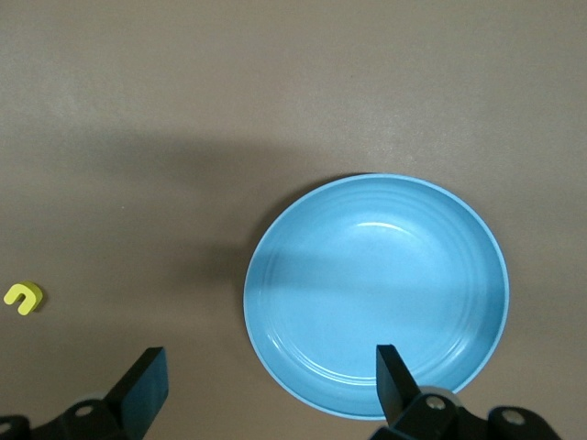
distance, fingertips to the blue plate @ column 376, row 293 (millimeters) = 142
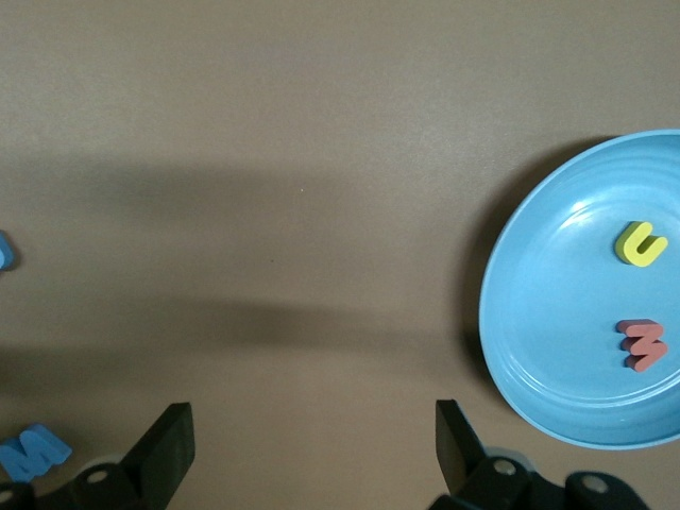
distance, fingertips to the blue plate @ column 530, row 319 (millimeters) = 163
